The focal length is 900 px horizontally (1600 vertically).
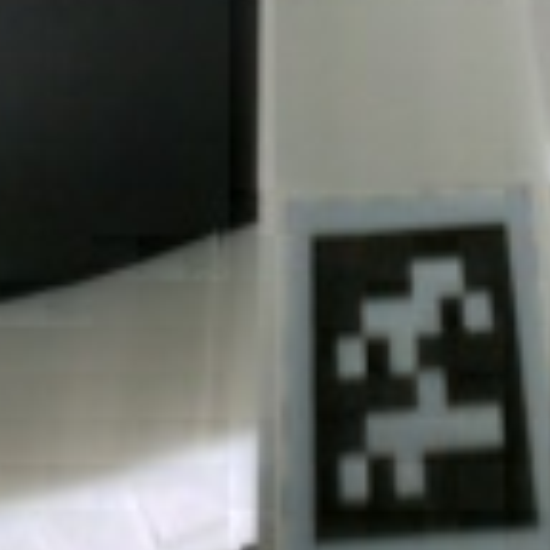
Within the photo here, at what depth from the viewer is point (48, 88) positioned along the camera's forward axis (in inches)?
6.79

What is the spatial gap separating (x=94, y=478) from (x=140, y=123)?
0.126 feet

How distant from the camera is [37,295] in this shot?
0.646 ft

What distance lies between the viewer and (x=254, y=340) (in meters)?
0.17

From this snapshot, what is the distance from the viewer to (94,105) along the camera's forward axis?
17.3cm

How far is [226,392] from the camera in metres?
0.17

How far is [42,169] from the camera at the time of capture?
182 mm

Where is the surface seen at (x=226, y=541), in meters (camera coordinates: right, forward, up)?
(-0.009, 0.178, -0.029)

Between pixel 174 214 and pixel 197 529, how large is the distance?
36 mm

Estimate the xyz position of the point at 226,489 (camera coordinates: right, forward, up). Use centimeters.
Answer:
(-0.9, 17.0, -2.3)

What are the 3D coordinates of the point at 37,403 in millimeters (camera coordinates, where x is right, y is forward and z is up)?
(-46, 184, -14)

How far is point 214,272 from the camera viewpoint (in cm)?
18.1

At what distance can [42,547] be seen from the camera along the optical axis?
7.17 inches

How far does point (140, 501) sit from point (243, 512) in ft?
0.06

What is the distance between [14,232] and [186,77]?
44mm

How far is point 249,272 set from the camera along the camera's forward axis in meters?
0.18

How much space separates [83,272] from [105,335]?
0.50 inches

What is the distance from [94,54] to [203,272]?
32 mm
